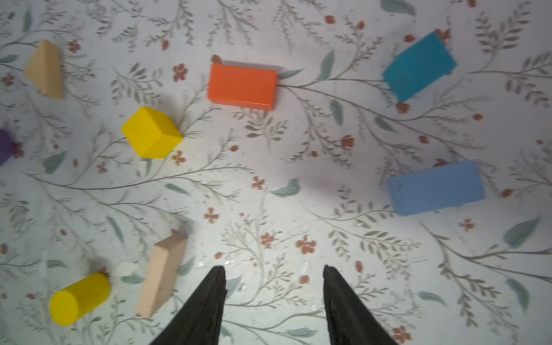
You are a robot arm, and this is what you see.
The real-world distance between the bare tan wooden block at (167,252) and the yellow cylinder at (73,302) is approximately 100 millimeters.
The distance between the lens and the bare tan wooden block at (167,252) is 162 millimeters.
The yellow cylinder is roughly 29 millimeters across.
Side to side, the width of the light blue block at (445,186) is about 30 millimeters.
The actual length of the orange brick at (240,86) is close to 61 millimeters.
